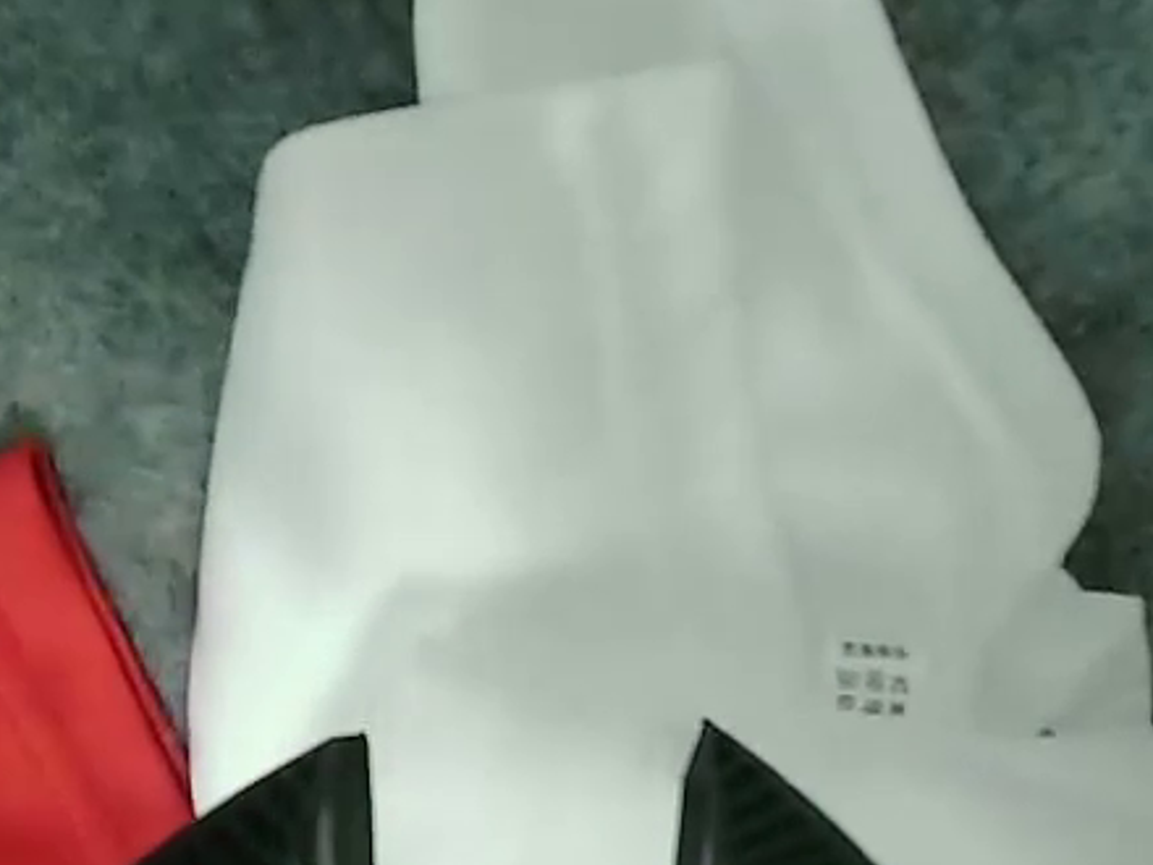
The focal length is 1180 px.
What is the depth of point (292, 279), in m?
0.15
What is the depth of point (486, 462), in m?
0.15
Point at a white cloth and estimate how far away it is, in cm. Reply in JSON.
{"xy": [648, 410], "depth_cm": 14.8}
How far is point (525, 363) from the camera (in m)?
0.15
